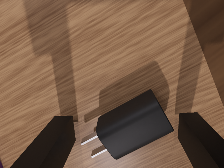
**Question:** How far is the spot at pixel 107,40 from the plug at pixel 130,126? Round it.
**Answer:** 6cm

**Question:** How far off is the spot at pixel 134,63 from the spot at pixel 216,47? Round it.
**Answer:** 6cm

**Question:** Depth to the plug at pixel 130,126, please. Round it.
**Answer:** 10cm

